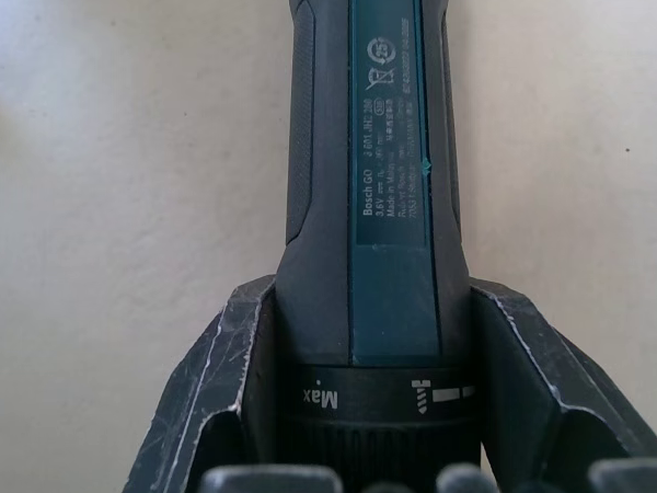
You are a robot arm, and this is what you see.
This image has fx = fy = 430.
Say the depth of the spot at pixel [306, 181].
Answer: 8.3 cm.
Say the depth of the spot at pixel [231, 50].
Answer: 12.7 cm.
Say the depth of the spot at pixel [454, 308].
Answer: 7.6 cm.
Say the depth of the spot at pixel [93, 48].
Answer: 13.5 cm.
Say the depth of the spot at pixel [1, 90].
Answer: 13.6 cm.
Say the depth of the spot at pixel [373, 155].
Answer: 7.8 cm.
